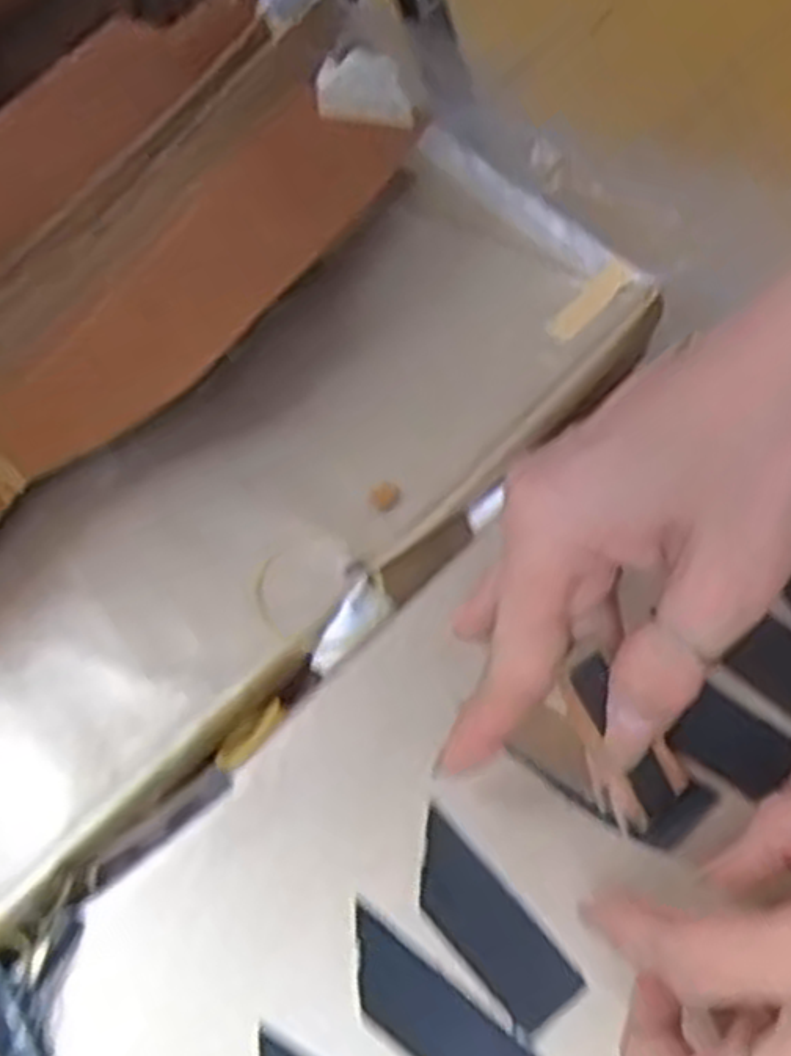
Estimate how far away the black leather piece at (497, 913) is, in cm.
32.1
